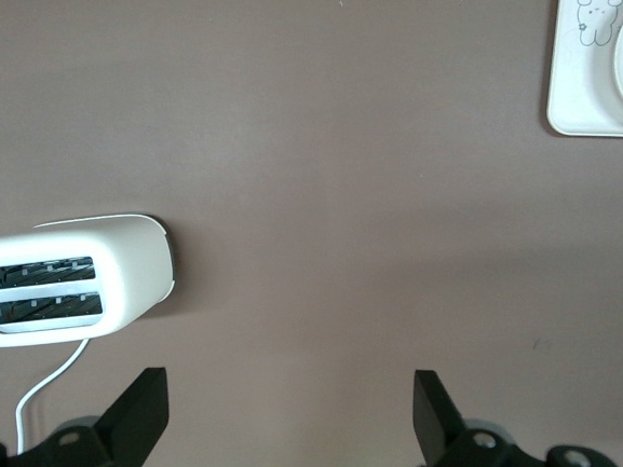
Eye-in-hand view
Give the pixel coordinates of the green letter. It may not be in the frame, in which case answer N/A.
N/A
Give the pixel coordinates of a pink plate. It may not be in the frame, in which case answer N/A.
N/A
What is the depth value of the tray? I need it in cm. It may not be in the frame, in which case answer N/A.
57.3 cm.
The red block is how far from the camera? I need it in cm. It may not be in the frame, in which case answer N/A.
N/A
